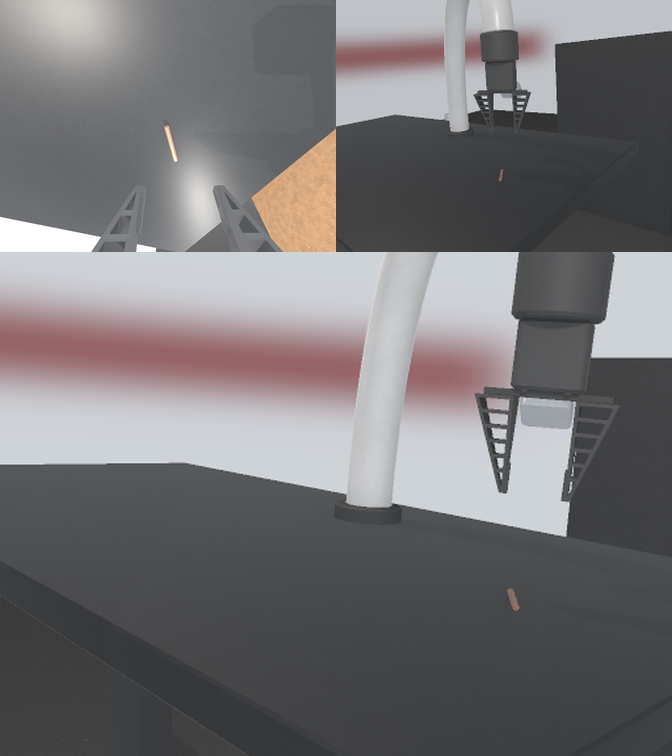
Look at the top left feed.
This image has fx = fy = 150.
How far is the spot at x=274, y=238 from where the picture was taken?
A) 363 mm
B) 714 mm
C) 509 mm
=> C
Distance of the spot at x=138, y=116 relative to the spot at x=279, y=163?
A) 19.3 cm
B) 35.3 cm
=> A
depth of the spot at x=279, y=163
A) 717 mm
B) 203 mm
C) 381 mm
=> B
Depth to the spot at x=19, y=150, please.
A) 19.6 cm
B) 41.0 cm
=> A
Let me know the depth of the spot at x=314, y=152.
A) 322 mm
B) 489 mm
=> B
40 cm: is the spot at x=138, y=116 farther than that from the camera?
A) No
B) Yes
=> A
